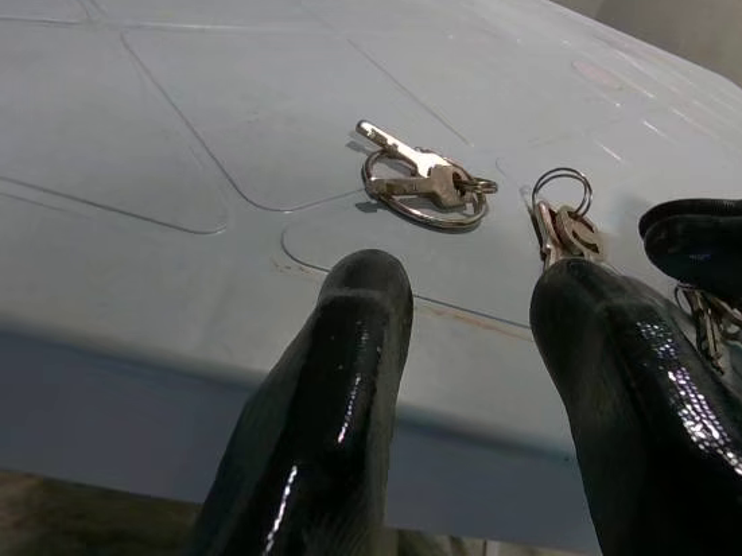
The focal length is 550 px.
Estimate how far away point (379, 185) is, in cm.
17.3
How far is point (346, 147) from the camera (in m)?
0.189
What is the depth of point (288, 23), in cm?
27.3
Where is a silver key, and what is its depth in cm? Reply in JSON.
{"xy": [420, 159], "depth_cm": 19.7}
